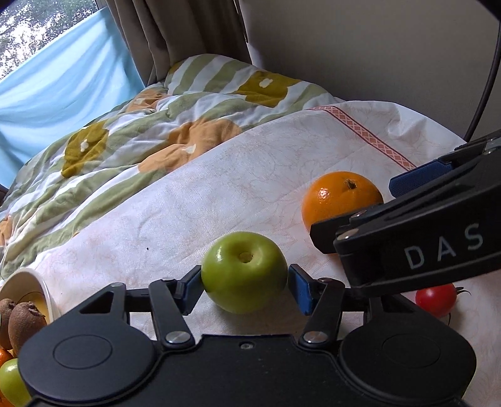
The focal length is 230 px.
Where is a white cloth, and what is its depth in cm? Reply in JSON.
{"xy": [219, 188], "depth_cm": 22.9}
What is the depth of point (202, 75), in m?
0.82
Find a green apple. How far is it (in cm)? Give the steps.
Pixel: (244, 269)
Opposite edges: (209, 297), (276, 244)
Size in the image = √((276 - 209)² + (297 - 244)²) = 85 px
Actual size ≈ 5.0 cm
Depth = focal length · actual size / size in the image = 230 · 5.0 / 85 = 13.5 cm
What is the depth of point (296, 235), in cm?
18.3
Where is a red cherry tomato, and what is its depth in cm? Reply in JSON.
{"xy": [436, 299], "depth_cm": 10.7}
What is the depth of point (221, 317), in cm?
15.3
